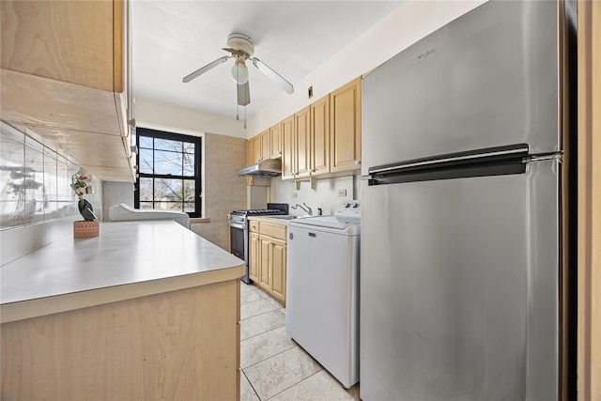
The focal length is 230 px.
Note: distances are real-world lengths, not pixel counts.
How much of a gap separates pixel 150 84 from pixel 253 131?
1504mm

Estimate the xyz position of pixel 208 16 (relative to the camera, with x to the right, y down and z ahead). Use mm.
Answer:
(-705, -1403, 1789)

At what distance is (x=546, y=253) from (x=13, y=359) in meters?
1.26

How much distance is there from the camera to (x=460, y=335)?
2.77 feet

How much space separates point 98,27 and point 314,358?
192 cm

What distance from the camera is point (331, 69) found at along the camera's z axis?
93.4 inches

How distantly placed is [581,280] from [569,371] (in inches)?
11.3

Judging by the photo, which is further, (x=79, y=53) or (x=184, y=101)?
(x=184, y=101)

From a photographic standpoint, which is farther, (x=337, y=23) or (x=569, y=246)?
(x=337, y=23)

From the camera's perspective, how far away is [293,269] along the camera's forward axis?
71.2 inches

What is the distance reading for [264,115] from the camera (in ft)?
11.8

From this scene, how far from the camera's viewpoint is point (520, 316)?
0.71 metres

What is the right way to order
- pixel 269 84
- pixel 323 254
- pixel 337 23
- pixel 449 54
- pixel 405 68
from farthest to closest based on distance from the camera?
pixel 269 84 > pixel 337 23 > pixel 323 254 > pixel 405 68 > pixel 449 54

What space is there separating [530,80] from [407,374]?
118 cm

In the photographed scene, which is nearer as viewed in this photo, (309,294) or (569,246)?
(569,246)

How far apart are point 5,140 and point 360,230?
147cm

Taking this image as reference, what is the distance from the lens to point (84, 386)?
1.65ft

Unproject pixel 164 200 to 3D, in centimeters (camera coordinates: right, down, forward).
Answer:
(-205, 0, 355)

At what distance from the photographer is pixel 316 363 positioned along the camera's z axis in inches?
62.9

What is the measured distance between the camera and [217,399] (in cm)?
65

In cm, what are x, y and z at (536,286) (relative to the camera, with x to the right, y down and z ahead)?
(68, 25, 67)

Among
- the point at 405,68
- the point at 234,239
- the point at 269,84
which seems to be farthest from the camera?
the point at 234,239

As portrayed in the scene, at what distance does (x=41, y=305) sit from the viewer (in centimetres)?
45
